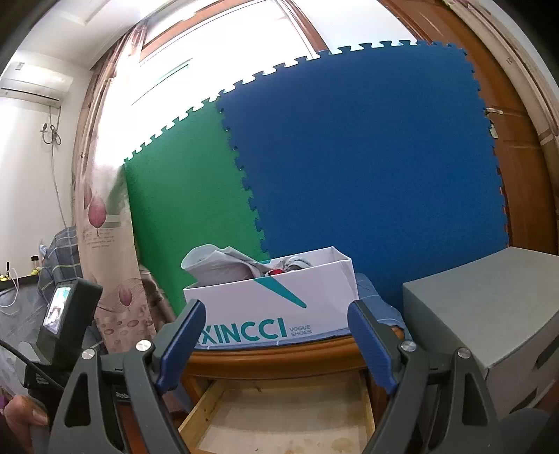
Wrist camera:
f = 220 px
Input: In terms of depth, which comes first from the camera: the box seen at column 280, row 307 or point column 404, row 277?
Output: box seen at column 280, row 307
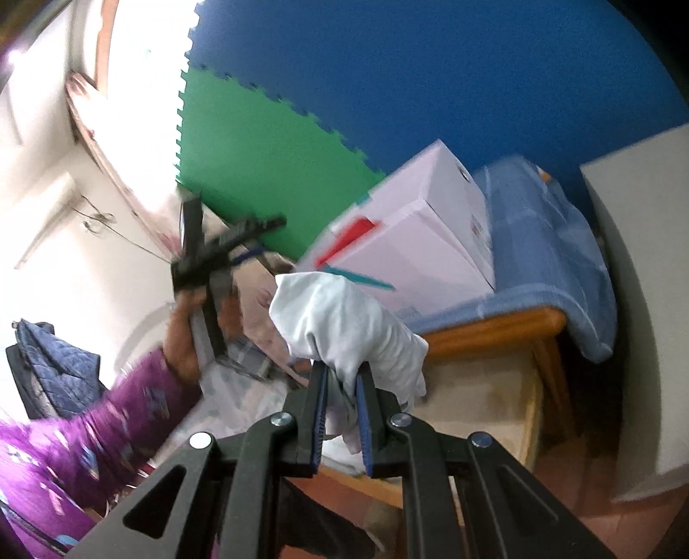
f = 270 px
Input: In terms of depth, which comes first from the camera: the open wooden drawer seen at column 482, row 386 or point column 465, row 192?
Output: point column 465, row 192
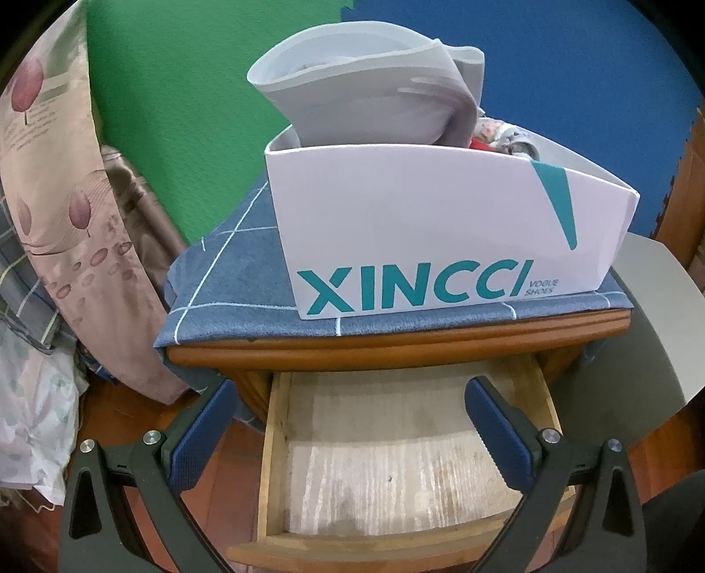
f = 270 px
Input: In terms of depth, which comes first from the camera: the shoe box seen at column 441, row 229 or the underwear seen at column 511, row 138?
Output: shoe box
